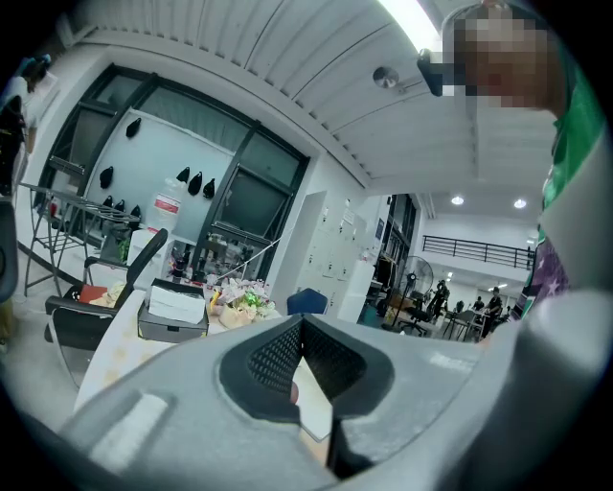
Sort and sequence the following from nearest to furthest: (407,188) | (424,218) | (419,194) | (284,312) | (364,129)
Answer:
(284,312)
(364,129)
(407,188)
(419,194)
(424,218)

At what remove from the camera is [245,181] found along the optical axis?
1.800 metres

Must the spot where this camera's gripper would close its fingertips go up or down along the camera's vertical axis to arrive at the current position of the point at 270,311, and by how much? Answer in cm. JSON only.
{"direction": "down", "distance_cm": 20.9}

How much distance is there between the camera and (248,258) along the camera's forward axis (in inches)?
79.34

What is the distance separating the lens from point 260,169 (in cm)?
176.3

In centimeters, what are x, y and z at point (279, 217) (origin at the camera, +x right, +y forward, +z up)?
(-38.3, 216.2, 39.1)

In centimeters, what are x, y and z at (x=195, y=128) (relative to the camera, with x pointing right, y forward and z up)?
(-139.7, 131.0, 147.0)

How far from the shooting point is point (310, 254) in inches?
59.37

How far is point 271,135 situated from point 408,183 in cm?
232.6

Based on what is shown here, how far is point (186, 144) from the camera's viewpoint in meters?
1.258

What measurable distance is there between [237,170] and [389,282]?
12.567 feet

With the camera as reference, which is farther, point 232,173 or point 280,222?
point 280,222

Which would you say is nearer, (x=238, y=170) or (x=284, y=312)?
(x=284, y=312)

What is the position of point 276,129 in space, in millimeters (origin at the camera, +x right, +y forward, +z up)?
(-397, 1733, 1605)

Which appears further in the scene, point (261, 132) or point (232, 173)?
point (261, 132)

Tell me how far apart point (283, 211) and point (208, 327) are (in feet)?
6.068

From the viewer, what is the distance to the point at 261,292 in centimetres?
57.4

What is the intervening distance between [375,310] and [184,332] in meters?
2.982

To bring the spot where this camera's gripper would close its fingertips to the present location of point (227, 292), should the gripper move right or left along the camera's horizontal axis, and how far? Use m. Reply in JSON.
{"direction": "left", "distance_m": 0.302}

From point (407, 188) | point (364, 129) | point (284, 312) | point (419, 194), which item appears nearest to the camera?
point (284, 312)

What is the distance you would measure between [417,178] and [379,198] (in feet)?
3.714

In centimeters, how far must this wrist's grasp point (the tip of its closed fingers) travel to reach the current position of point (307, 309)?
128.3

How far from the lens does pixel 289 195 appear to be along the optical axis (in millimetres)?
2059

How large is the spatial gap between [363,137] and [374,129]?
226mm

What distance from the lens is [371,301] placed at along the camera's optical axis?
3154 mm

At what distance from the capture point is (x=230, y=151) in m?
1.588

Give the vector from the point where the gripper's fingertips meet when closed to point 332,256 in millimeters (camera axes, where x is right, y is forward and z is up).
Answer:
(329, 1583, -108)
